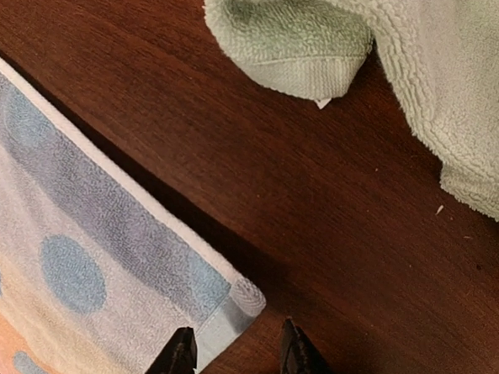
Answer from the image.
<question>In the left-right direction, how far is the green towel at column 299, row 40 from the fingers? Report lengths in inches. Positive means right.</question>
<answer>0.7</answer>
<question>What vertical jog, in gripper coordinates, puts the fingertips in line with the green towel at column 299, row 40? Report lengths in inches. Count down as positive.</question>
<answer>-3.8</answer>
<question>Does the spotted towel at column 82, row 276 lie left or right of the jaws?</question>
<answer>left</answer>
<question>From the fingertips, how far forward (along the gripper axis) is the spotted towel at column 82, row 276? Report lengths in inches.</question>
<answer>1.4</answer>
